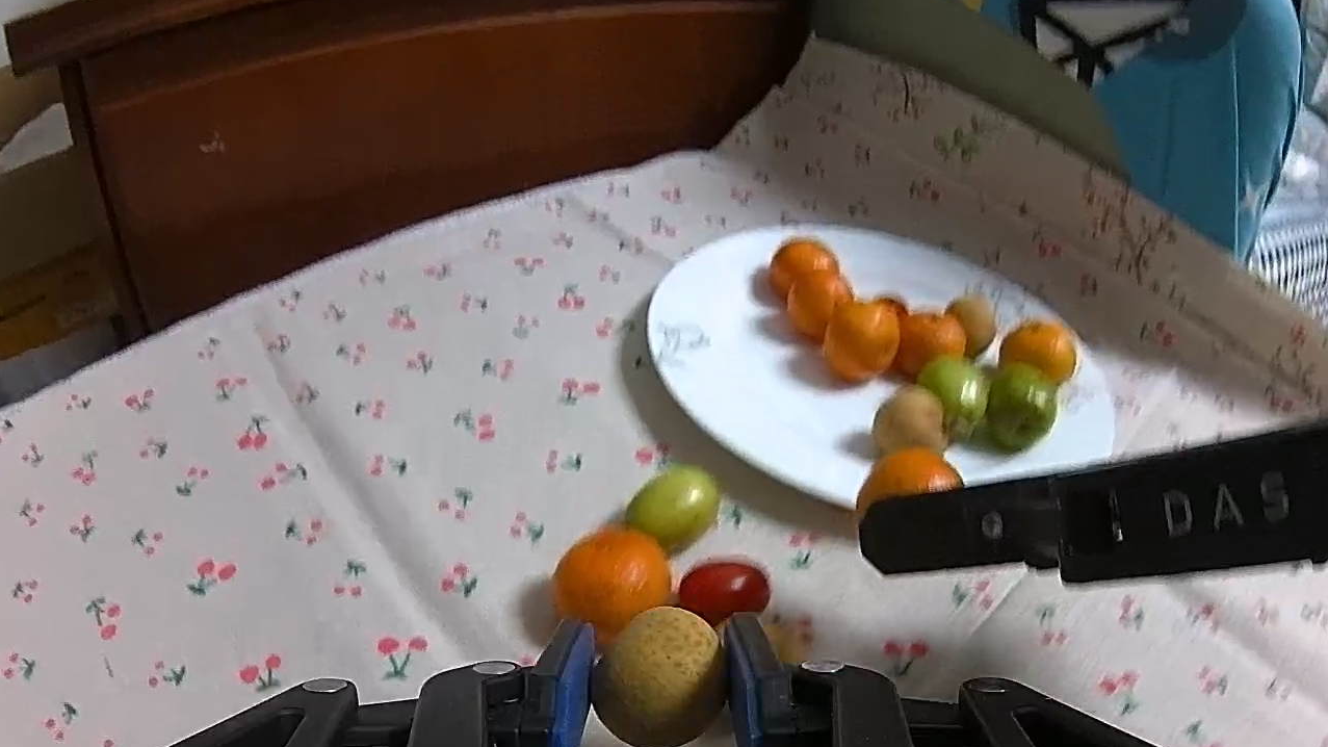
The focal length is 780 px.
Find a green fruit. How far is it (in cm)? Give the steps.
Location: (674, 505)
Opposite edges: (648, 481), (702, 535)
Size in the image = √((702 - 648)² + (535 - 481)²) = 76 px
Physical size ≈ 2.4 cm
Depth = focal length · physical size / size in the image = 780 · 2.4 / 76 = 24.6 cm
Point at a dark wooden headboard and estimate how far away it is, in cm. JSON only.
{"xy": [435, 73], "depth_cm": 37.2}
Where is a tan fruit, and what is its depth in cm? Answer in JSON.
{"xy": [660, 690], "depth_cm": 13.1}
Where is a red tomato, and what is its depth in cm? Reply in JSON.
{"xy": [725, 589], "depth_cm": 21.9}
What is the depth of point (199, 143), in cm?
32.1
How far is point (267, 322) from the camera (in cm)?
31.8
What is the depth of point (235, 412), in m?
0.276
